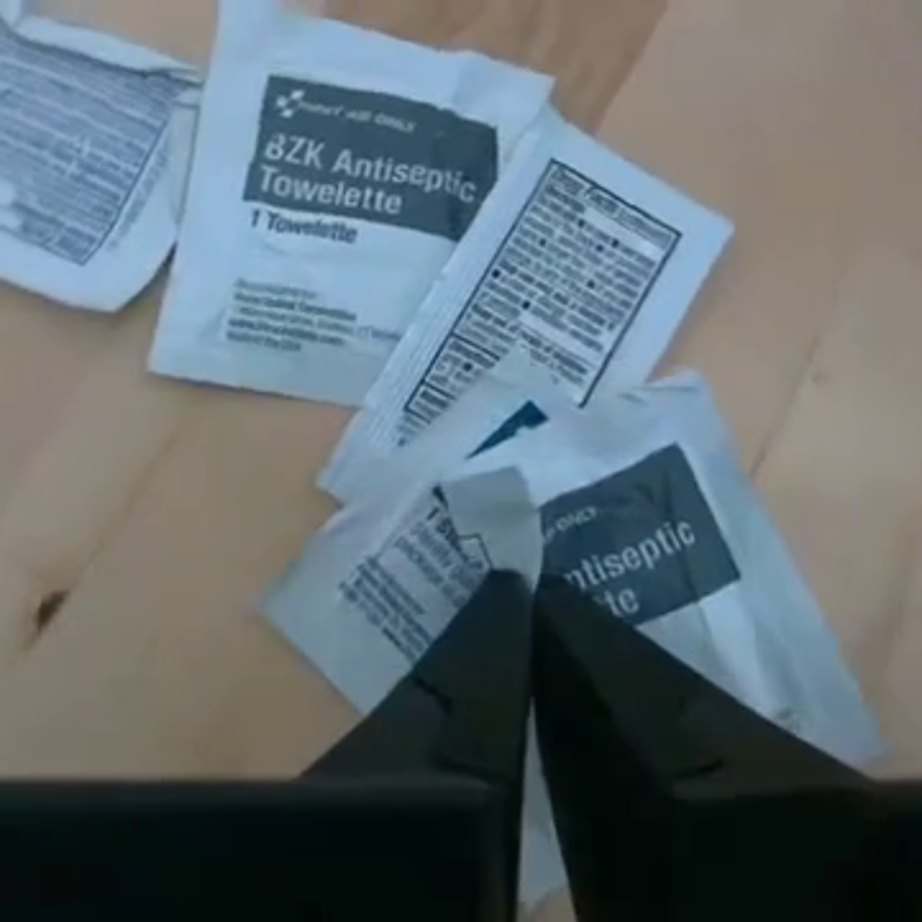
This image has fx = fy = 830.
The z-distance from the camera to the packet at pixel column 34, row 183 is 12 centimetres.
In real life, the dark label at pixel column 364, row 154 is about 3 centimetres long.
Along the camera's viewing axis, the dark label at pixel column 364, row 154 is 12 centimetres out.
